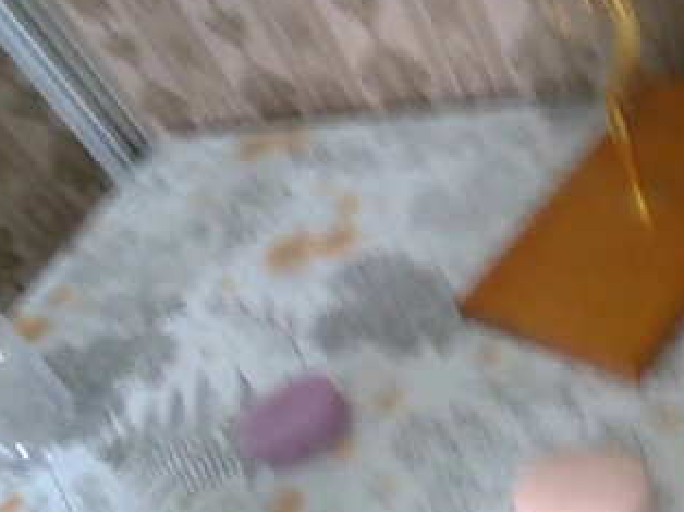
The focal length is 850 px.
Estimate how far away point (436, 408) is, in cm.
46.1
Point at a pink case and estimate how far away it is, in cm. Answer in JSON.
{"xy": [582, 500], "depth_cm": 35.7}
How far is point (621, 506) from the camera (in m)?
0.348
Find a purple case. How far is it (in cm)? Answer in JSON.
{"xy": [295, 419], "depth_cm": 46.4}
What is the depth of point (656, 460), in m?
0.385
